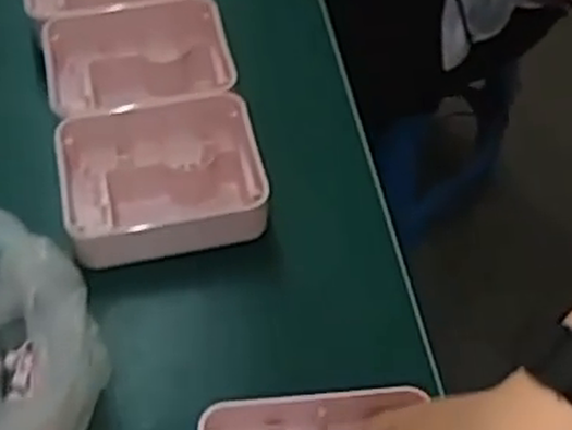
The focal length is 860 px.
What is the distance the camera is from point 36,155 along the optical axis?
1278 mm

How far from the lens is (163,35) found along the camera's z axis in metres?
0.630

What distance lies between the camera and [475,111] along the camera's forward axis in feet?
4.307

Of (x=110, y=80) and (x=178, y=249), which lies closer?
(x=178, y=249)

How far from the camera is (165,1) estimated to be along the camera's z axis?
63.0 cm

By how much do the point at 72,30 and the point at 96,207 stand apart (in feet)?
0.462

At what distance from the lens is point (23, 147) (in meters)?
1.267

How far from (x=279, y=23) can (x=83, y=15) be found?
0.267 m

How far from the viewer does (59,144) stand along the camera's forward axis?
554 millimetres

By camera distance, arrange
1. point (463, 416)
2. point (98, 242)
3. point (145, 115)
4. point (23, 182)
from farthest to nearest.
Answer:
point (23, 182) → point (145, 115) → point (98, 242) → point (463, 416)

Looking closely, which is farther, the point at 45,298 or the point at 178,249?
the point at 178,249

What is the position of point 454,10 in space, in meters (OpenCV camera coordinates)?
(0.183, -0.221, 0.926)

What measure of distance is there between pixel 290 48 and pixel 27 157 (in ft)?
1.996

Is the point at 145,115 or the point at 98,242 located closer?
the point at 98,242

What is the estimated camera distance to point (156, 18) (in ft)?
2.061

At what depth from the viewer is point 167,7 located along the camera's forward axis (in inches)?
24.72

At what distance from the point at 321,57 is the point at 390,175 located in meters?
0.497

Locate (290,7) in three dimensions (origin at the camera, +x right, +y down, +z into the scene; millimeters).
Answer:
(4, -205, 842)

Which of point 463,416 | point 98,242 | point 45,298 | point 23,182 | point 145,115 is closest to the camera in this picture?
point 463,416

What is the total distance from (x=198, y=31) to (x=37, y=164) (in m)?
0.732

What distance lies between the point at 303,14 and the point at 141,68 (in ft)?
0.921

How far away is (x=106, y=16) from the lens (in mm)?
619

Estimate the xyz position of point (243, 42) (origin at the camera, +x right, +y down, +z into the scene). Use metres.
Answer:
(-0.041, -0.166, 0.817)
